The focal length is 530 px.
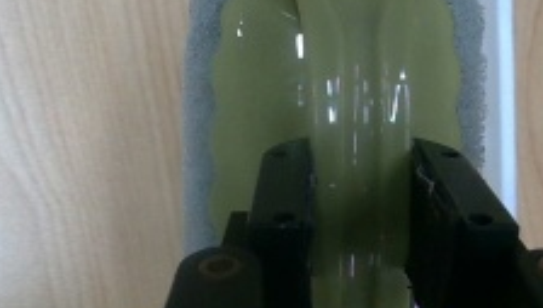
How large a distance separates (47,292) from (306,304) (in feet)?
0.437

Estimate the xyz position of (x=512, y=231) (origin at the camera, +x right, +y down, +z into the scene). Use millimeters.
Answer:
(34, 11, 72)

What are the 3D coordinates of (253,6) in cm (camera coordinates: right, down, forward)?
(-0.3, -2.8, 10.0)

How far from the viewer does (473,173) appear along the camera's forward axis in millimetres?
88

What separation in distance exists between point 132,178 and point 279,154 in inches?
4.01

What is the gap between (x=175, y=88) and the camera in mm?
186

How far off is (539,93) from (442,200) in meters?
0.173

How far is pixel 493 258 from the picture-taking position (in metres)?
0.074

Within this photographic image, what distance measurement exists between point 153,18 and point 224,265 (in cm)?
12.9

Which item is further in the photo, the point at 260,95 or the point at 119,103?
the point at 119,103

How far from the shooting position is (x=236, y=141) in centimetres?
11.0

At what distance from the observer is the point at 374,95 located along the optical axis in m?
0.095

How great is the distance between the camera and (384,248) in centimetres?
9.6

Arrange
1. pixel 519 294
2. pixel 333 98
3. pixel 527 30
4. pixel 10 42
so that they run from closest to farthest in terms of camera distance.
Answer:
1. pixel 519 294
2. pixel 333 98
3. pixel 10 42
4. pixel 527 30

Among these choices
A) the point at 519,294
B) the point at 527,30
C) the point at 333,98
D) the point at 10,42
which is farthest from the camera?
the point at 527,30

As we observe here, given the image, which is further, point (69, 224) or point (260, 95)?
point (69, 224)

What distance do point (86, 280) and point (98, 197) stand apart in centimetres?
2.9

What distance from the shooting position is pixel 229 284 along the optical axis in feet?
0.226

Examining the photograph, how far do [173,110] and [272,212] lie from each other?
116 mm

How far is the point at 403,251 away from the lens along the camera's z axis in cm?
9.6

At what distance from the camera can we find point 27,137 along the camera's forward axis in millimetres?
176

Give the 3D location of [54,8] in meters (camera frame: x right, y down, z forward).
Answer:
(-0.069, -0.047, 0.175)
